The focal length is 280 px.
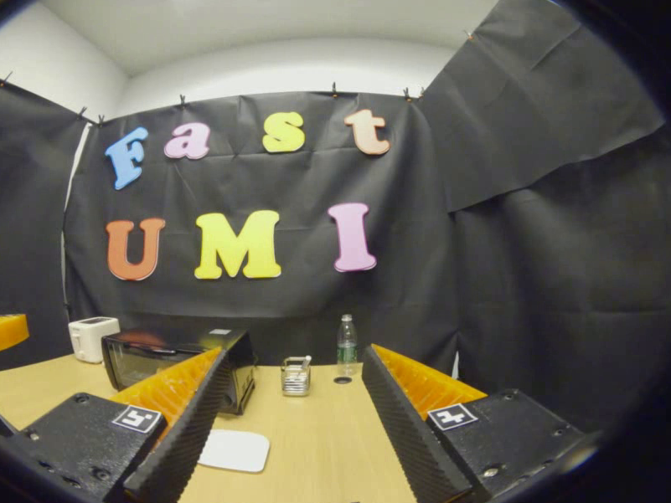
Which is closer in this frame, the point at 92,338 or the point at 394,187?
the point at 92,338

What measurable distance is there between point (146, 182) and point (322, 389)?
4.034 ft

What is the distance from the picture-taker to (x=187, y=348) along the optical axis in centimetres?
46.7

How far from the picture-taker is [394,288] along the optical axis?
40.83 inches

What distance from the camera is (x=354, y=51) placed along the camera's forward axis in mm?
1404

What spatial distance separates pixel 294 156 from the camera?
3.638 ft

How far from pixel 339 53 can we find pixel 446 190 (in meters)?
1.359

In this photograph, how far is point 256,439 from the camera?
37.9 centimetres

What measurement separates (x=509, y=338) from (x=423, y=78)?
5.571 feet

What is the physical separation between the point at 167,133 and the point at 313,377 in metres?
1.398

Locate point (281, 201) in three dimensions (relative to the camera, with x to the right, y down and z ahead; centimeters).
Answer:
(-22.4, -23.9, 108.6)

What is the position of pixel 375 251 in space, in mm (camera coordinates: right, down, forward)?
(161, 0, 1059)

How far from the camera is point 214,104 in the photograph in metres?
1.100

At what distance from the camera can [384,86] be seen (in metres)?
1.288

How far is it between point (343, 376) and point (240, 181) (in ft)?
3.114

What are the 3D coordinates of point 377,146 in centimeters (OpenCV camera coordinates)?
(20.5, -53.5, 113.0)

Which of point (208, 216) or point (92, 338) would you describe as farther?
point (208, 216)

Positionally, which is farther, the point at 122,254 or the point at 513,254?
the point at 122,254

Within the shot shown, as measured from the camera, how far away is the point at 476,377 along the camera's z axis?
0.829 metres

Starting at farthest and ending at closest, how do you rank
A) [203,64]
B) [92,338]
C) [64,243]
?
[203,64]
[64,243]
[92,338]

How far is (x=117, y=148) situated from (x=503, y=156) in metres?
1.755

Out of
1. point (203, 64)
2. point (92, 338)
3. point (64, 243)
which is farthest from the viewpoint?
point (203, 64)

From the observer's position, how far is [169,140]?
1.037m
